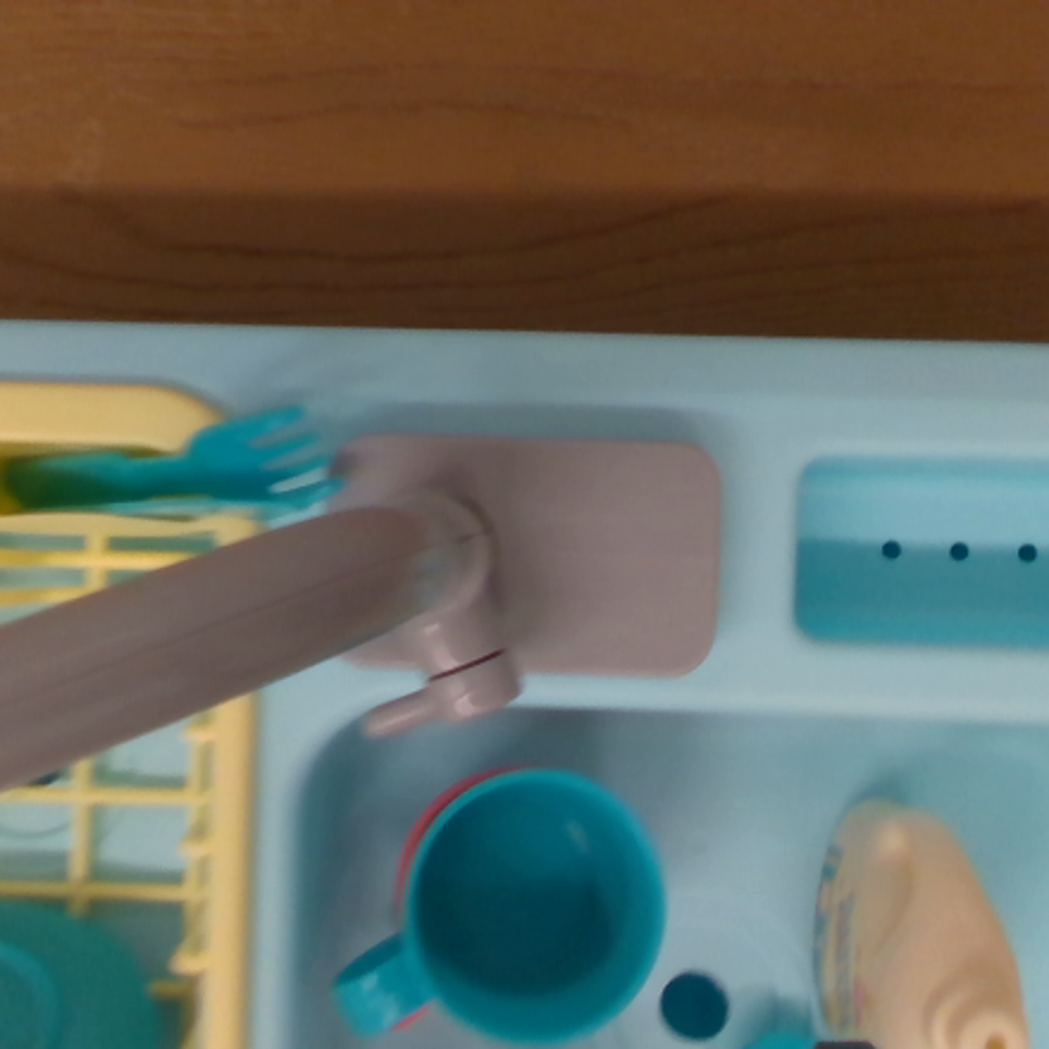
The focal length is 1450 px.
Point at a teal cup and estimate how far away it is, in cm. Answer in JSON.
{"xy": [532, 892], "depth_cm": 36.2}
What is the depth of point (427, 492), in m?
0.271
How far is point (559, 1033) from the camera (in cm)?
31.4
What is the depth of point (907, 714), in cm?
31.6
